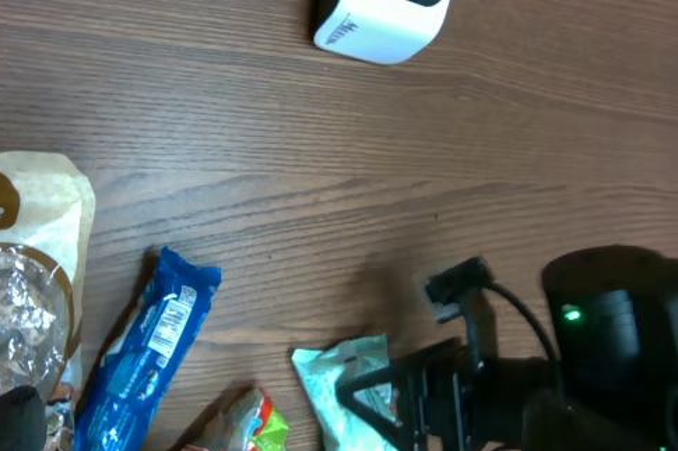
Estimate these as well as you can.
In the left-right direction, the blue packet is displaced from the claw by 9 centimetres to the left.
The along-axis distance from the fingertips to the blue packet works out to 16 centimetres.
